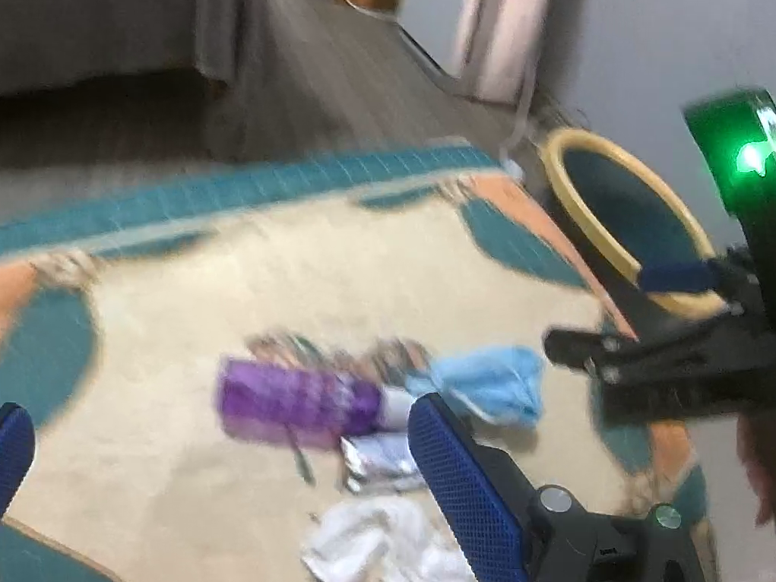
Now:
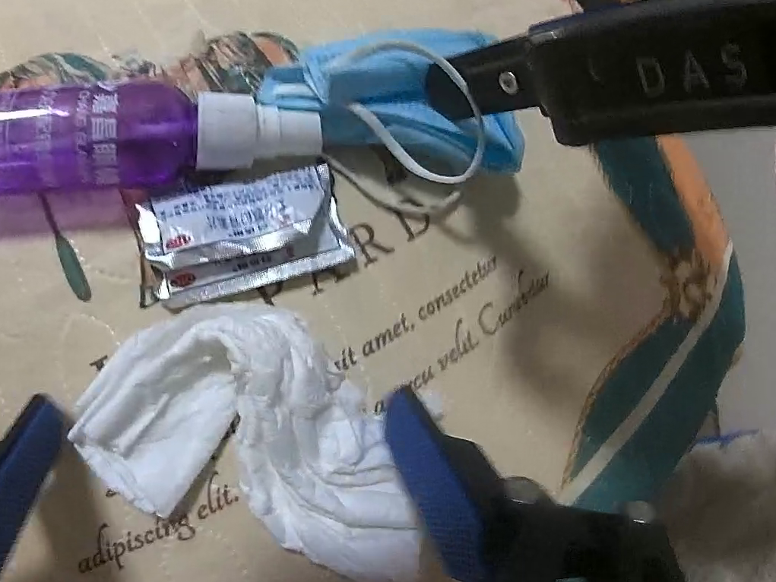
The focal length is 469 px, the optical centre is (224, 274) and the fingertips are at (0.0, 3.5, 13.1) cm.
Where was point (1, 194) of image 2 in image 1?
[273, 422]
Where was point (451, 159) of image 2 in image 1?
[501, 421]
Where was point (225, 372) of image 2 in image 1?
[382, 526]
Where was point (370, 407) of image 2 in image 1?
[448, 546]
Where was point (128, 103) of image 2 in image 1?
[351, 391]
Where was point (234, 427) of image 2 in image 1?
[384, 552]
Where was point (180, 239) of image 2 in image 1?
[366, 461]
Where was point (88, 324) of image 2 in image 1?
[309, 495]
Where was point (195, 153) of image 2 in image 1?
[378, 419]
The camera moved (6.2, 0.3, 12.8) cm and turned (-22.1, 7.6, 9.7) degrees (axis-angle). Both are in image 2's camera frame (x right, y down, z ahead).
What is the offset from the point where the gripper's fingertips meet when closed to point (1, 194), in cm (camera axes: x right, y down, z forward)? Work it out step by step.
In image 1: (273, 422)
Lens distortion: too large to triangulate
Depth: about 12.2 cm
Right of the camera: about -6.3 cm
Down from the camera: about -2.3 cm
From the fingertips = (right, down, depth) - fingertips = (-6.3, -2.3, 12.2) - (0.0, 3.5, 13.1) = (-6.3, -5.8, -0.9) cm
If I closed now, would that point be between the fingertips? no
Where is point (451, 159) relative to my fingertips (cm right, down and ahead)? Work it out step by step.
In image 1: (501, 421)
Lens distortion: too large to triangulate
Depth: about 13.1 cm
Right of the camera: about 7.1 cm
Down from the camera: about -3.6 cm
From the fingertips = (right, down, depth) - fingertips = (7.1, -3.6, 13.1) - (0.0, 3.5, 13.1) = (7.1, -7.1, 0.0) cm
If I closed now, would that point be between the fingertips? no
